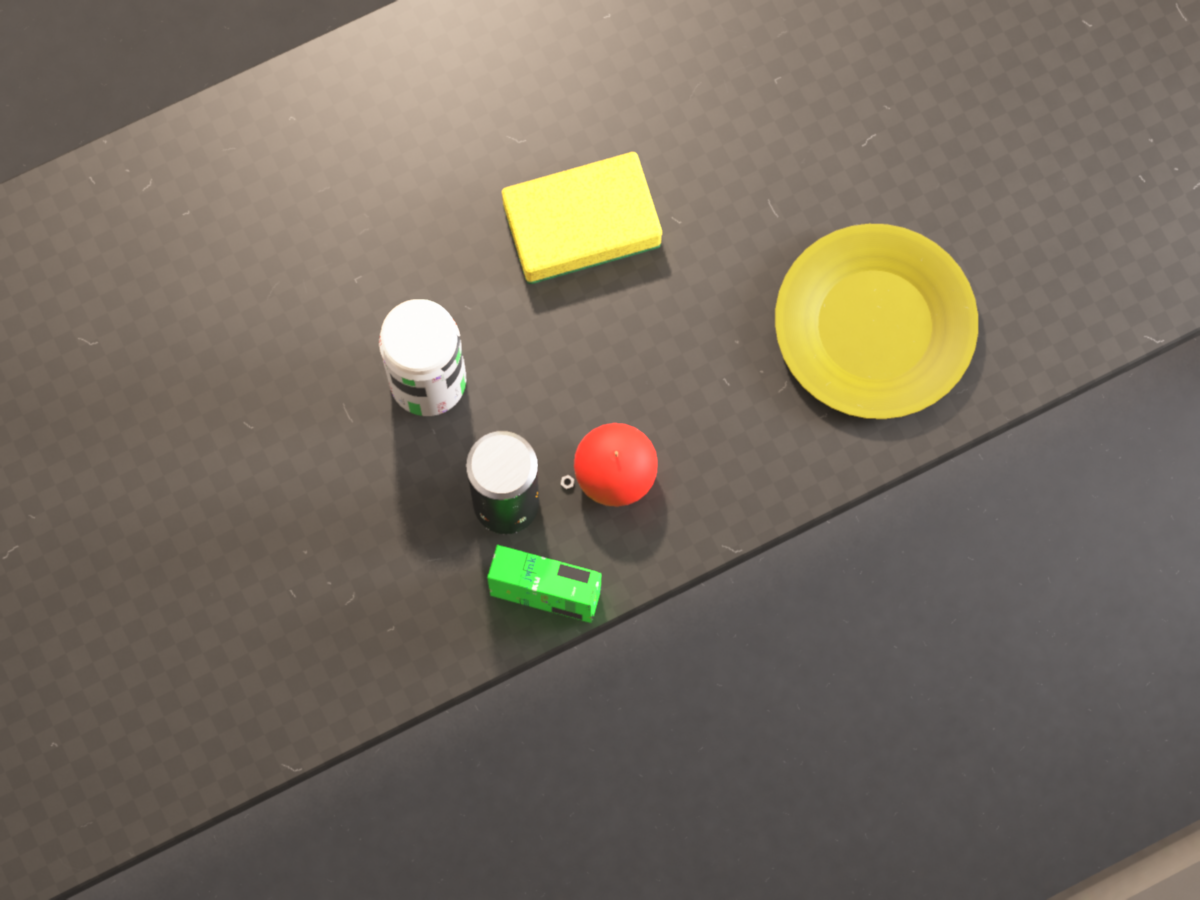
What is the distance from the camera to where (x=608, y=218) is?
213.2 centimetres

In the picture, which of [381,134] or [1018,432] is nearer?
[381,134]

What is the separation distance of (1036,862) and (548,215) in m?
1.199

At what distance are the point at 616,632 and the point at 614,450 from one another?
1002 millimetres

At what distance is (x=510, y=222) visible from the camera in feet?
7.022

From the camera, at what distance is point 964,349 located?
2.129 metres

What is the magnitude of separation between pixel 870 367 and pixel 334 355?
0.436m

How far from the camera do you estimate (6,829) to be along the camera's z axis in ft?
6.712

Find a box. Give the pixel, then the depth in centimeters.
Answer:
[544,584], 202.0 centimeters

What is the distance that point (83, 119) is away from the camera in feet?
10.451

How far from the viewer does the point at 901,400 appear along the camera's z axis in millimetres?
2120

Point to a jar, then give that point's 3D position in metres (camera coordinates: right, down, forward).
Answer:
(423, 357), at (-0.134, -0.070, 2.002)

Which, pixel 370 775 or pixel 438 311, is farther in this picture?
pixel 370 775

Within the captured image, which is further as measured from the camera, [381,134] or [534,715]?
[534,715]

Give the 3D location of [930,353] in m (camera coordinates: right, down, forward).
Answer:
(0.269, -0.078, 2.138)

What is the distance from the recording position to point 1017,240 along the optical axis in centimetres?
216.8

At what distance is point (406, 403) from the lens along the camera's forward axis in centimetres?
209.9

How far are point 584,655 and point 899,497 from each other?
16.28 inches

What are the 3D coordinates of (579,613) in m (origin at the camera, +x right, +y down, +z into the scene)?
(-0.016, 0.128, 2.061)
